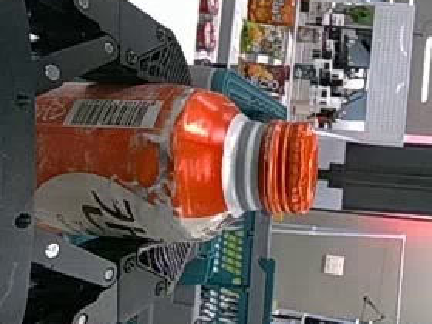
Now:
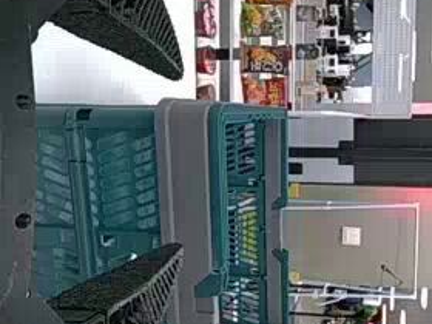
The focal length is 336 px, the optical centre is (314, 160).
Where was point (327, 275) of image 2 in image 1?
[306, 306]
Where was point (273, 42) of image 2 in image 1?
[271, 61]
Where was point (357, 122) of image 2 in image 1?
[348, 146]
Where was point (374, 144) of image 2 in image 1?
[364, 169]
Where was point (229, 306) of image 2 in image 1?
[204, 322]
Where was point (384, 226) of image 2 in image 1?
[369, 256]
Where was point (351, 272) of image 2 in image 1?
[331, 303]
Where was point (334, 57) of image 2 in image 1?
[326, 89]
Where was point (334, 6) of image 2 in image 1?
[330, 41]
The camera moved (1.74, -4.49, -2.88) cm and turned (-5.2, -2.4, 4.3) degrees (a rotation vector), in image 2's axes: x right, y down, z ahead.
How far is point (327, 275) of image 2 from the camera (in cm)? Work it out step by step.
In image 1: (306, 306)
Lens distortion: small
Without the rotation = (306, 306) rotated by (5.2, 2.4, -4.3) degrees = (330, 271)
Disparity in y = 271 - 275 = -4 px, too small to triangulate
Depth by eye: about 237.8 cm
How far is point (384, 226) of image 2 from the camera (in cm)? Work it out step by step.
In image 1: (369, 256)
Lens distortion: small
Without the rotation = (369, 256) rotated by (5.2, 2.4, -4.3) degrees = (388, 220)
Disparity in y = 220 - 226 = -6 px, too small to triangulate
Depth by eye: about 229.6 cm
